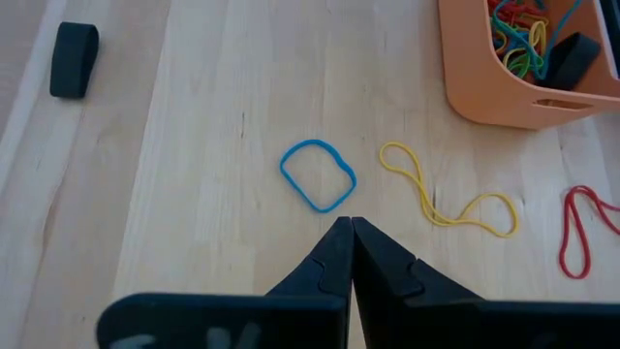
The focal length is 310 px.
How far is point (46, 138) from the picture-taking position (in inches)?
8.87

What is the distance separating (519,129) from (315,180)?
0.682ft

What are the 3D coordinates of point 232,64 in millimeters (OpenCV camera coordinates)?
(-69, -97, 266)

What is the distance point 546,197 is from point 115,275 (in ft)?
1.169

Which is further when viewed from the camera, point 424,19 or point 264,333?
point 424,19

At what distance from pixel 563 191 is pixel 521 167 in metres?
0.045

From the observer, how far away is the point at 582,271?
0.878 ft

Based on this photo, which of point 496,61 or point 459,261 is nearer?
point 496,61

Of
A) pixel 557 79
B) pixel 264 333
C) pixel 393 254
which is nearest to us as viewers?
pixel 264 333

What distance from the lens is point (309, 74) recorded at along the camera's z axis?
27.6 cm

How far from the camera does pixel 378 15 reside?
0.308 metres

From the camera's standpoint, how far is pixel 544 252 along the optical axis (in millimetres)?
267

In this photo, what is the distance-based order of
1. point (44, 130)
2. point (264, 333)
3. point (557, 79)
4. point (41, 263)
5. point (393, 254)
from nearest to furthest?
point (264, 333), point (393, 254), point (41, 263), point (44, 130), point (557, 79)

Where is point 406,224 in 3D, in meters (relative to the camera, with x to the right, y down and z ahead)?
(0.075, 0.037, 0.253)

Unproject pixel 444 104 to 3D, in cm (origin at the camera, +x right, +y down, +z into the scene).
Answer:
(12.2, -6.9, 29.1)

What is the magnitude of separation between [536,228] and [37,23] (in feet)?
1.467

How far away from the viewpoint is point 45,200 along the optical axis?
0.214 m

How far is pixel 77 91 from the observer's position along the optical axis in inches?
9.03

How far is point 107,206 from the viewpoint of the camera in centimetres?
22.0

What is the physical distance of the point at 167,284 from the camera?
21.3 centimetres

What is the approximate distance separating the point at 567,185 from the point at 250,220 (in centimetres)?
29.0

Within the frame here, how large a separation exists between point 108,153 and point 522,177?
347mm

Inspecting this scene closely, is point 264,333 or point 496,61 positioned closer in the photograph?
point 264,333
